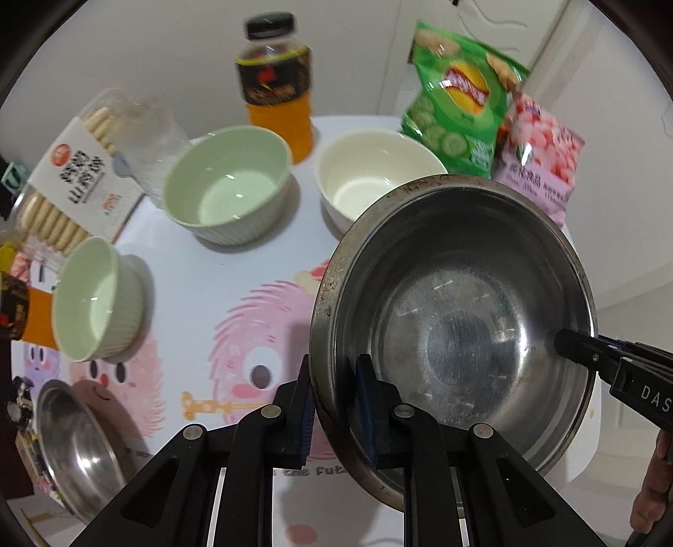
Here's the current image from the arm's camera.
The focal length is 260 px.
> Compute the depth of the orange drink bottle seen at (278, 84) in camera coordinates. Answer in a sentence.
Relative to the camera, the orange drink bottle seen at (278, 84) sits at a depth of 15.0 cm.
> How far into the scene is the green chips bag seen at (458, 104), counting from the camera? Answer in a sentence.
The depth of the green chips bag seen at (458, 104) is 17.9 cm.
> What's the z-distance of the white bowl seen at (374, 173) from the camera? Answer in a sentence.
By my estimate, the white bowl seen at (374, 173) is 24.0 cm from the camera.
